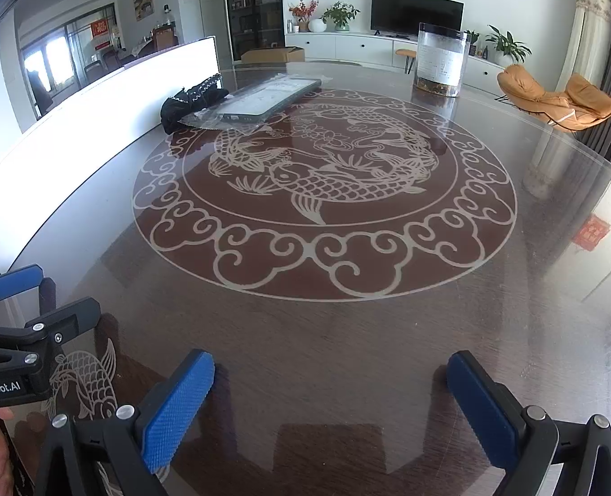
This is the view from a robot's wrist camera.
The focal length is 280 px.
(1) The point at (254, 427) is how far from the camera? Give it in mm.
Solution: 95
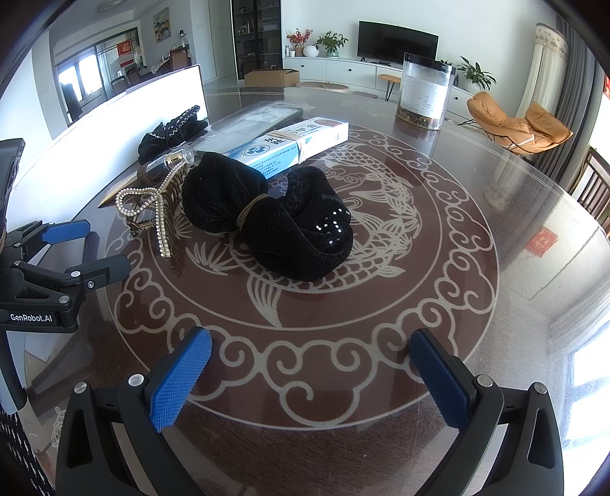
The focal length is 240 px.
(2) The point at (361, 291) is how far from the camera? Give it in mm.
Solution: 130
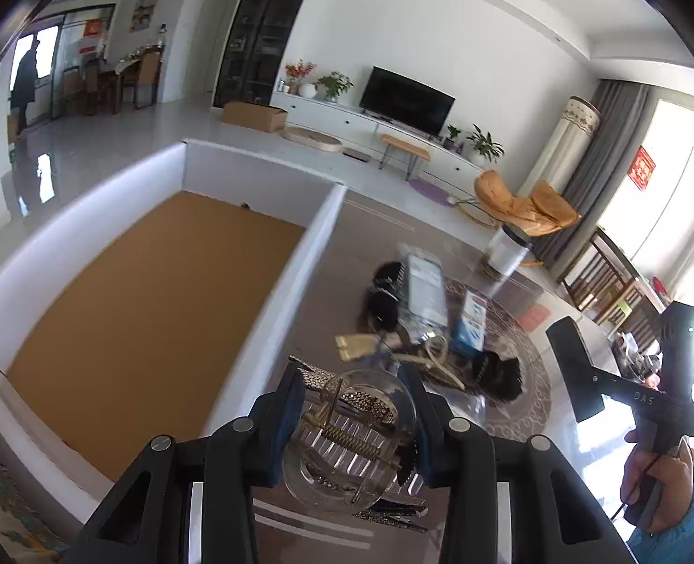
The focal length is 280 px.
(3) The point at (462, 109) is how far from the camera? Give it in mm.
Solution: 2395
